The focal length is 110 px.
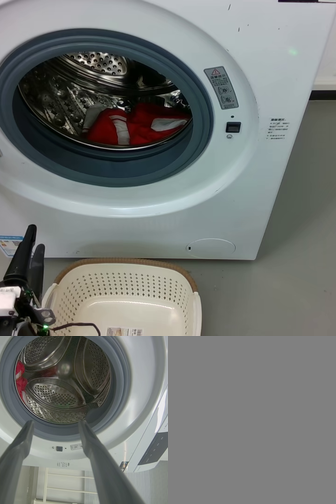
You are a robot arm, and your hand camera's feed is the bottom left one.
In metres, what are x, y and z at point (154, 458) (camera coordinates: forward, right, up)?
(0.469, 0.247, -0.137)

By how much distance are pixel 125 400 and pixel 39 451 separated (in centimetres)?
33.1

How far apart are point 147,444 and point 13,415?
1.416ft

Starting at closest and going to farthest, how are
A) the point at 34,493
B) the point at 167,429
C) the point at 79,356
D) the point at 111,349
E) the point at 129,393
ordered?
the point at 111,349 < the point at 129,393 < the point at 167,429 < the point at 79,356 < the point at 34,493

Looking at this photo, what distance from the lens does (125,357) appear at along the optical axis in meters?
0.277

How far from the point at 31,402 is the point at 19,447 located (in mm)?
634

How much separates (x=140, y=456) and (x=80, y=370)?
48.4 cm

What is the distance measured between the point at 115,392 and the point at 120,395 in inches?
0.58

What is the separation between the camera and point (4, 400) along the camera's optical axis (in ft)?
0.965

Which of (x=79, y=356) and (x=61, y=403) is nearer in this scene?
(x=79, y=356)

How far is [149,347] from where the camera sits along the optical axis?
26.8cm

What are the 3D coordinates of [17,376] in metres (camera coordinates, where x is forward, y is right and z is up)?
(0.427, -0.269, 0.181)

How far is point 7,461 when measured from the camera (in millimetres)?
64

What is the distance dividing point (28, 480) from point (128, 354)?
1721 millimetres

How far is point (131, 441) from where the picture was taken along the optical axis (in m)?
0.397

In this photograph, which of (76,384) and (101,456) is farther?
(76,384)

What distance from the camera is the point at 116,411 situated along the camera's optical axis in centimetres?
35.1

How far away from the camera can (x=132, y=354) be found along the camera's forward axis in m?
0.275

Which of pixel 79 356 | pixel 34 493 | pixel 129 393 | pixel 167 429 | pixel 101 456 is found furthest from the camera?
pixel 34 493

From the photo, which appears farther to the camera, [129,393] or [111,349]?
[129,393]

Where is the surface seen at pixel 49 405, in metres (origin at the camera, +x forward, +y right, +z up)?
(0.736, -0.224, 0.093)

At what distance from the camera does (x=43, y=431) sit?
14.90 inches

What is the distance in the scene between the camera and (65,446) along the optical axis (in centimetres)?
41.5
